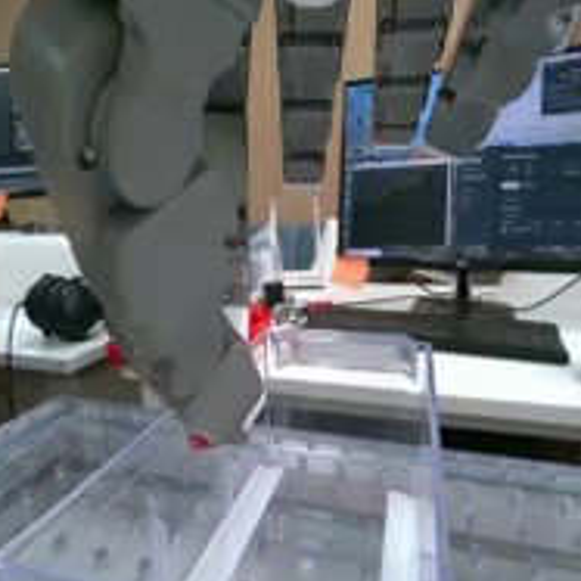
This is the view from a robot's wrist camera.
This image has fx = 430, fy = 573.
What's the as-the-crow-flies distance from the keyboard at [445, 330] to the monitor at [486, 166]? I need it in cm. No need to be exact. Around 29cm, point to point.
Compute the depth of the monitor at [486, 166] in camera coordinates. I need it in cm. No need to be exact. Approximately 87cm.
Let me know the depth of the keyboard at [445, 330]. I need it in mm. 759mm from the camera.
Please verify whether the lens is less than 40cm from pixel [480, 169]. no
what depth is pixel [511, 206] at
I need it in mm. About 848mm from the camera.
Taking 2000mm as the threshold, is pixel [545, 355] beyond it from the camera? no
